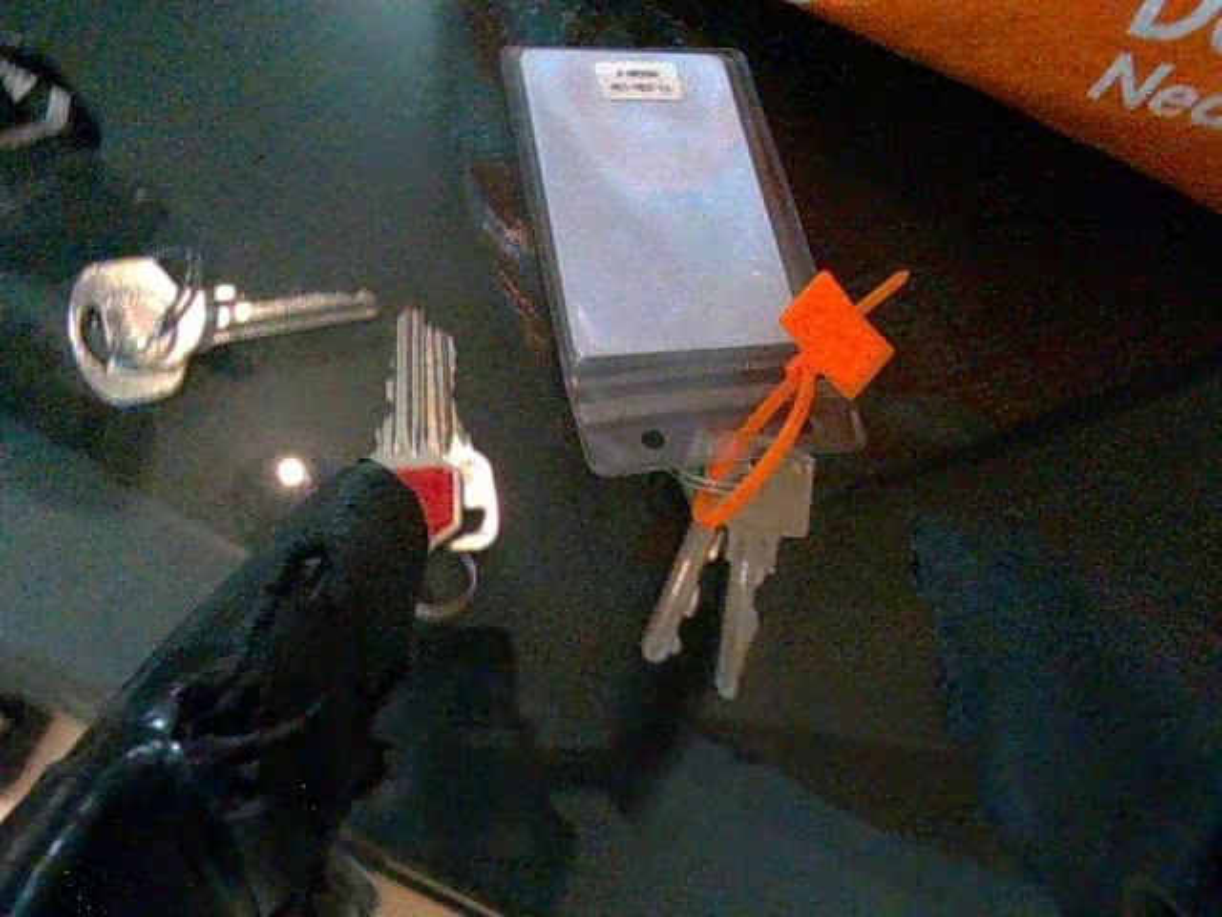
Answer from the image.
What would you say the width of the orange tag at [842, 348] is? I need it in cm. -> roughly 1.3 cm
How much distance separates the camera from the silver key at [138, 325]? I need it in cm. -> roughly 14.4 cm
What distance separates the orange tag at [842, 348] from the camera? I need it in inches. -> roughly 5.7 in
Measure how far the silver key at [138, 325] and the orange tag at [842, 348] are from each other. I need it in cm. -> roughly 13.2 cm
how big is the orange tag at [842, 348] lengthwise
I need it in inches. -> roughly 0.8 in
